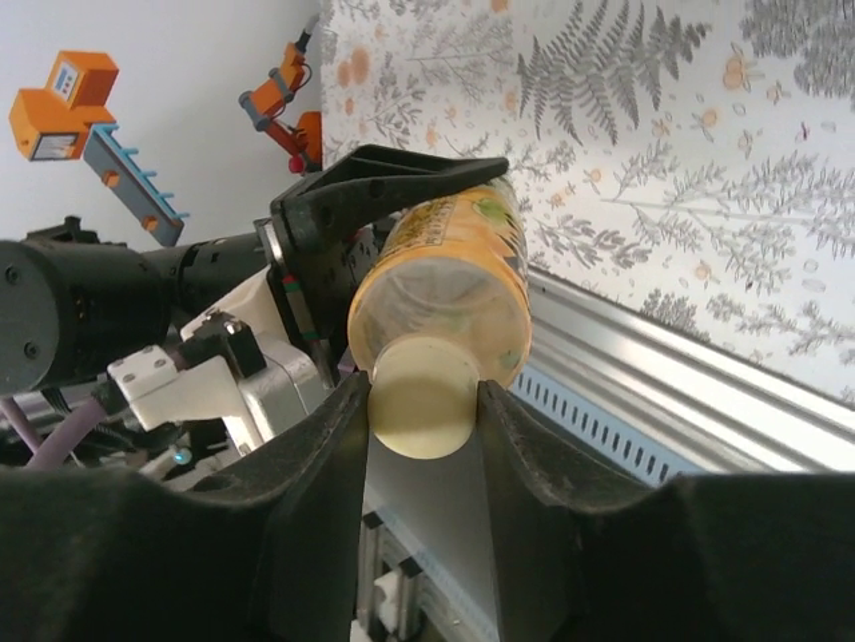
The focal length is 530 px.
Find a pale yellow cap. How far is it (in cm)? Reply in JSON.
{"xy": [422, 408], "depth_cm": 13.8}
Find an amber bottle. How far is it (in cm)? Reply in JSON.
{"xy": [446, 288], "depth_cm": 16.8}
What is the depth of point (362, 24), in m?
0.595
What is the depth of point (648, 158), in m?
0.361
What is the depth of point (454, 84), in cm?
49.8
